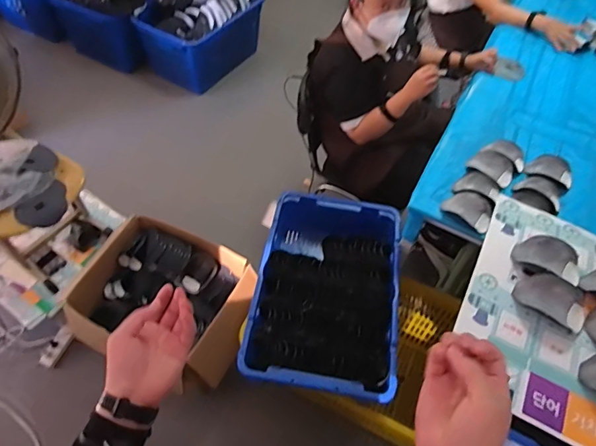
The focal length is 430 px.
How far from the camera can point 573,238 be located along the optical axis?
41.37 inches

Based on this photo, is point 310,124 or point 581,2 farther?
point 581,2

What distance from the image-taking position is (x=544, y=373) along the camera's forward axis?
844mm

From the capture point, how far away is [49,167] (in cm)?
149.1

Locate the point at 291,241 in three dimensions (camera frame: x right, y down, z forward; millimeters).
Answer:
(-25, 69, 1588)

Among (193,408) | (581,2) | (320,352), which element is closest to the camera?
(320,352)

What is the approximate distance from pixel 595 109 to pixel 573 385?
1261mm

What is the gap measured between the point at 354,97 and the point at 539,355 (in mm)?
1049

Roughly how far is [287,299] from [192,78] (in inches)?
66.79

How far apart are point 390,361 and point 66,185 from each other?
1182 mm

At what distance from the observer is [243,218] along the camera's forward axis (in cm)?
248.7

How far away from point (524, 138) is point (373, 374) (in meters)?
0.967

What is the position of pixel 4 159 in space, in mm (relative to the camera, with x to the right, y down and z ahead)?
(-961, -209, 1424)

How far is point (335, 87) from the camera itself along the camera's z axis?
1568 millimetres

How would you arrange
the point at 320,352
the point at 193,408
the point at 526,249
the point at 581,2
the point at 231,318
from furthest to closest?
the point at 581,2, the point at 193,408, the point at 231,318, the point at 320,352, the point at 526,249

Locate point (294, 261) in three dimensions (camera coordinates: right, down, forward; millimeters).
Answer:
(-12, 126, 1413)

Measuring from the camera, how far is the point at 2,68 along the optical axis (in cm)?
124.4

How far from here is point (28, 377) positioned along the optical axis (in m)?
1.691

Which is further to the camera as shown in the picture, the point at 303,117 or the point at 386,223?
the point at 303,117

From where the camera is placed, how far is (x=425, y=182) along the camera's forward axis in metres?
1.341

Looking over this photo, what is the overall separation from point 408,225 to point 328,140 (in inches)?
19.77

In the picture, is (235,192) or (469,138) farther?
(235,192)

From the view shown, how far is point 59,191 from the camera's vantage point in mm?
1446
